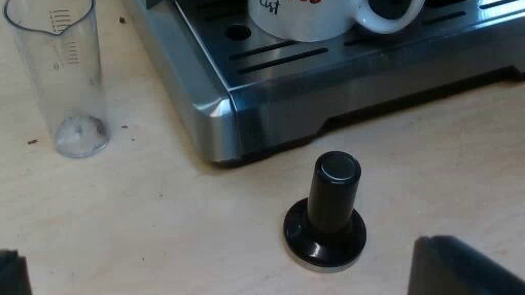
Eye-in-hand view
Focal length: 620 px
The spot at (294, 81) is 2 inches above the table.
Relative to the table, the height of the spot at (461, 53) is 2 inches.
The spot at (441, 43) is 2 inches above the table.
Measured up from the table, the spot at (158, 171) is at 0 inches.
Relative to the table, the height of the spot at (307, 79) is 2 inches.
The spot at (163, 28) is 2 inches above the table.
